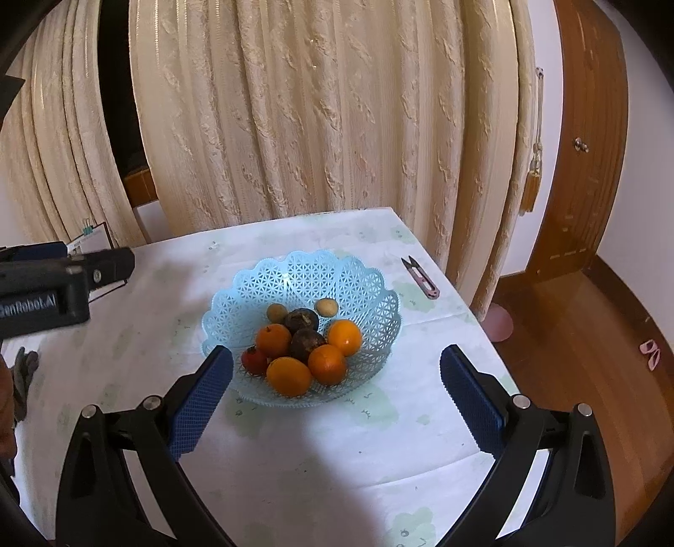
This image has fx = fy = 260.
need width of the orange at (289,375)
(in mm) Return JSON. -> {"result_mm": 41}
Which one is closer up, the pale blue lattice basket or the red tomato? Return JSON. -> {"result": "red tomato"}
